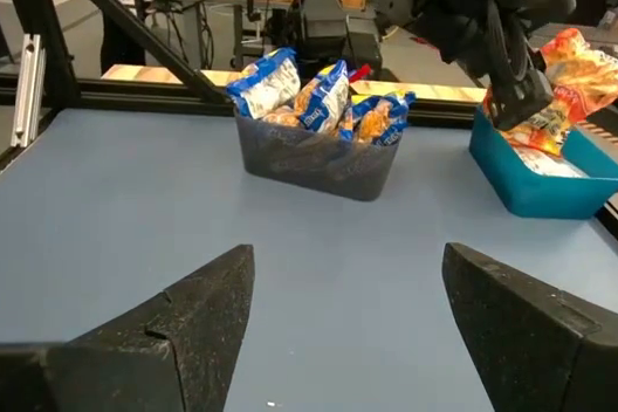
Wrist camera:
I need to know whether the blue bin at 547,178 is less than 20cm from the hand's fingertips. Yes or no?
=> no
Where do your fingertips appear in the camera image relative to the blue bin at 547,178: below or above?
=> below
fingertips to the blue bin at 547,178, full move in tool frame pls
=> right by 23.6cm; down by 6.8cm; forward by 30.2cm
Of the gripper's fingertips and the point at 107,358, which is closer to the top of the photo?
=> the gripper's fingertips
